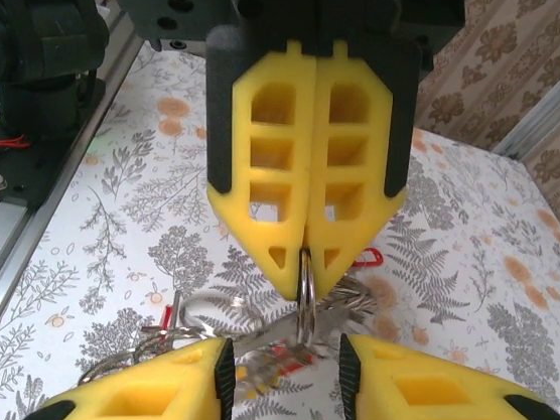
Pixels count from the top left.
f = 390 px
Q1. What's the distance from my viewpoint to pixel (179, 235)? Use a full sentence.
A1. The distance between the lens and pixel (179, 235) is 373 mm.

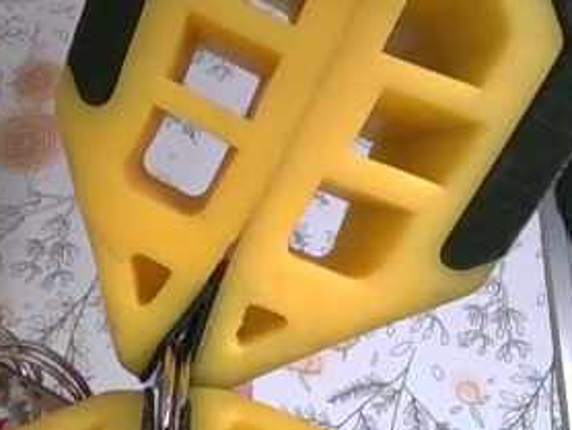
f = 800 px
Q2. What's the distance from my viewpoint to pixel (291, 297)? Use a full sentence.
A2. The distance between the lens and pixel (291, 297) is 94 mm.

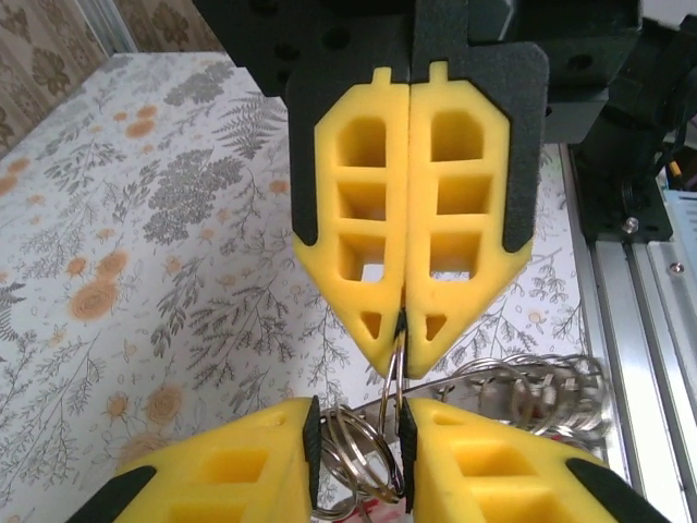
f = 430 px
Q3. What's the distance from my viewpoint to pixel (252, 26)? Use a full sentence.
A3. The distance between the lens and pixel (252, 26) is 100 mm.

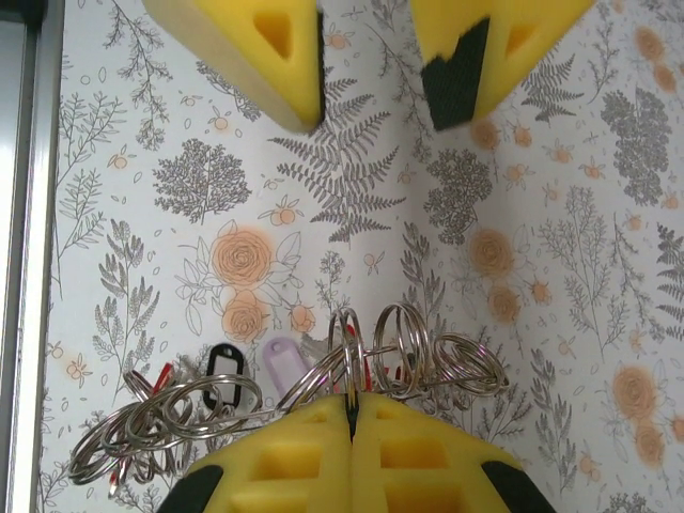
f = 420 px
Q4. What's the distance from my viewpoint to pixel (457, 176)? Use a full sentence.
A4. The distance between the lens and pixel (457, 176) is 342 mm.

